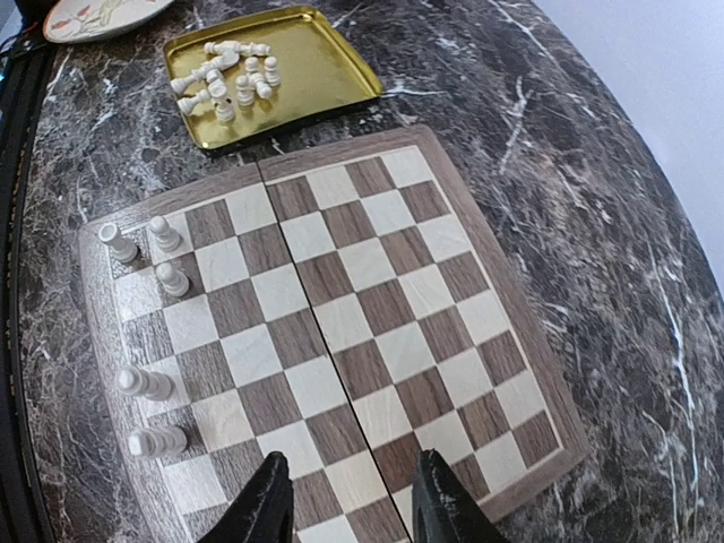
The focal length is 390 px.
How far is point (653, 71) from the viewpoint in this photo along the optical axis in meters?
0.368

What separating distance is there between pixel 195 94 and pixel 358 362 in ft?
0.894

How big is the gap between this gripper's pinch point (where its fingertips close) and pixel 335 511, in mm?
129

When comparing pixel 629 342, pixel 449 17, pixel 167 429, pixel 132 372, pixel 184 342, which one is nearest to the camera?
pixel 132 372

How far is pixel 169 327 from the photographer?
21.7cm

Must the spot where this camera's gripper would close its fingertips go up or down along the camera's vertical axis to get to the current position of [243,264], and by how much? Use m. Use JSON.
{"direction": "up", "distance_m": 0.057}

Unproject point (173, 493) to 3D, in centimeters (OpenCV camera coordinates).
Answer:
(-10.3, 12.7, 18.3)

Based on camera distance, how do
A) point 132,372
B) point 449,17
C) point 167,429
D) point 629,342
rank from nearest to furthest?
1. point 132,372
2. point 167,429
3. point 629,342
4. point 449,17

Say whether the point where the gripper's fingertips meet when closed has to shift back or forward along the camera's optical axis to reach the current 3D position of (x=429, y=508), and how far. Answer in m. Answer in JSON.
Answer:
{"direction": "back", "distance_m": 0.018}

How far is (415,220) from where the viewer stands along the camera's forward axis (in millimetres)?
266

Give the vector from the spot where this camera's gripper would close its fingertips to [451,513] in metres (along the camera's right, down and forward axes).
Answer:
(0.019, -0.005, -0.029)

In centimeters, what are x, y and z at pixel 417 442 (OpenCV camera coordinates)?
(3.9, 10.0, 21.2)

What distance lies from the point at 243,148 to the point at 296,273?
0.424 ft

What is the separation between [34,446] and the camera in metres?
0.193

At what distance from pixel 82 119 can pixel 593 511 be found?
0.569 m

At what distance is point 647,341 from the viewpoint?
0.946ft

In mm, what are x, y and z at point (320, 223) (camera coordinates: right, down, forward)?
(-20, -32, 255)

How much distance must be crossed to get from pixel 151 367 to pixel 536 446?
0.820ft

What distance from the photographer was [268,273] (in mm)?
238

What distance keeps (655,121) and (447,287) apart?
0.442 metres

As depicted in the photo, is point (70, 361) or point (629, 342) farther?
point (629, 342)

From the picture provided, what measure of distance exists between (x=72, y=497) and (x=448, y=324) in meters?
0.285

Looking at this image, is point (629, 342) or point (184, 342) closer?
point (184, 342)

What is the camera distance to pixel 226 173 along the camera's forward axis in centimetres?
26.0

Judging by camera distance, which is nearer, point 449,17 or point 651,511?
point 651,511

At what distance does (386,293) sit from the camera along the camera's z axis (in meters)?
0.244

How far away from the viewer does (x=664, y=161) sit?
1.310ft
